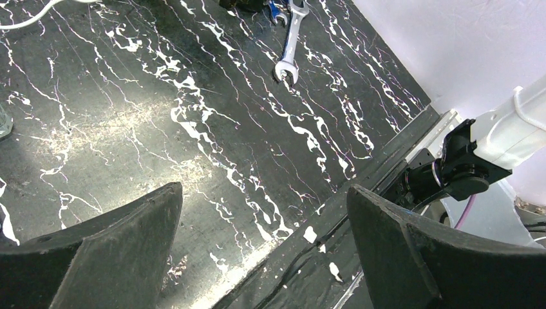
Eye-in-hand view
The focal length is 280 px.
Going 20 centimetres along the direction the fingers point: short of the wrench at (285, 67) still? yes
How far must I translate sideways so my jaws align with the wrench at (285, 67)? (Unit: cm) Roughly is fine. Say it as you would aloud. right by three centimetres
